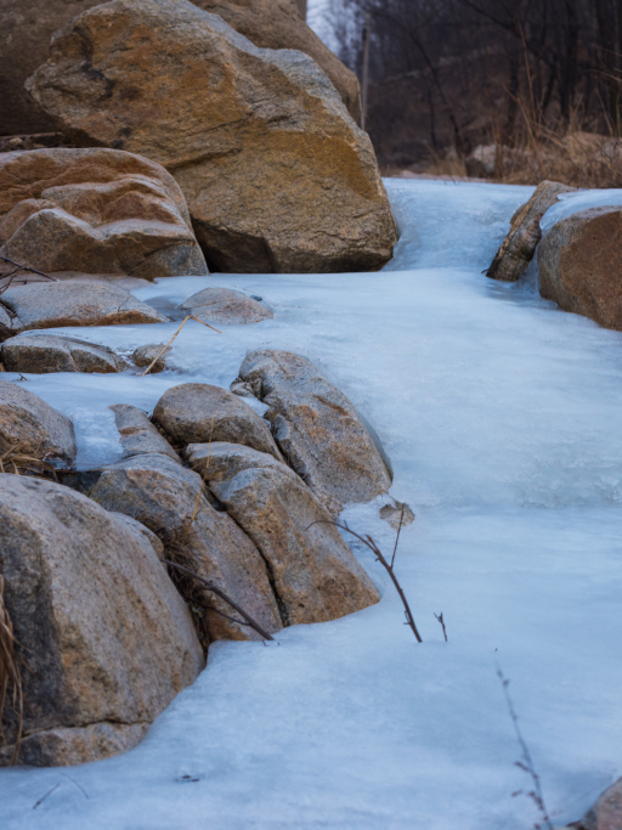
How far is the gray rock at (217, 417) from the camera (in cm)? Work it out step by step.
Opposite edges: (152, 416), (271, 434)
Actual size ~ 37.1 cm
Size in pixels = sqrt((271 - 152)**2 + (434 - 416)**2) = 120 px
Focal length ~ 870 px
Depth = focal length * actual size / size in pixels = 870 * 37.1 / 120 = 269.0 cm
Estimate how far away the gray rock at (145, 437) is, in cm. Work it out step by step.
Opposite edges: (109, 406), (182, 462)
Actual size ~ 26.4 cm
Size in pixels = sqrt((182 - 109)**2 + (462 - 406)**2) = 92 px
Depth = focal length * actual size / size in pixels = 870 * 26.4 / 92 = 249.7 cm
